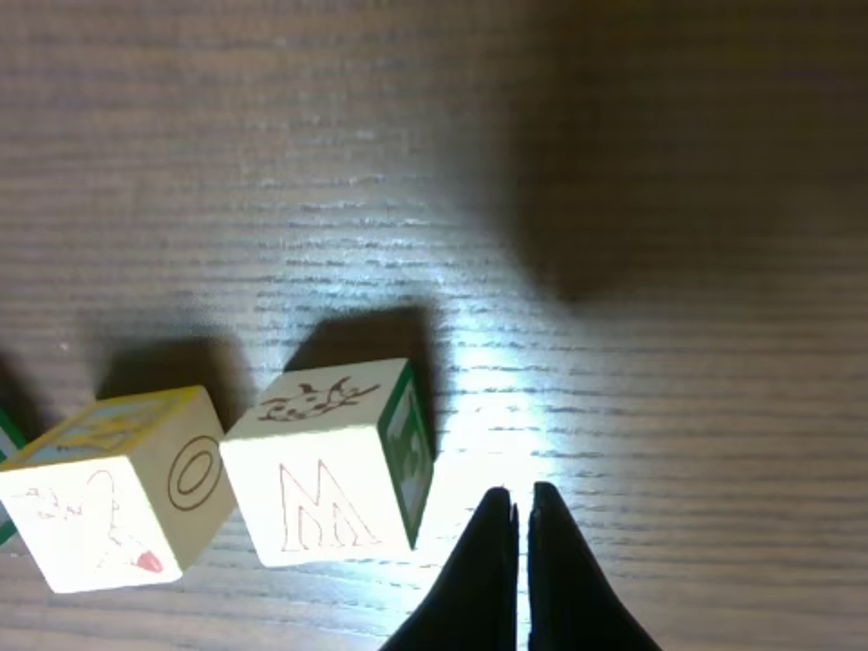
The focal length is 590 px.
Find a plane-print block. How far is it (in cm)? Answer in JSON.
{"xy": [326, 449], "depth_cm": 10.5}
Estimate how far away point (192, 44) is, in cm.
11.0
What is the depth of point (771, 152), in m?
0.113
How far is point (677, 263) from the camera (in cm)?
12.1
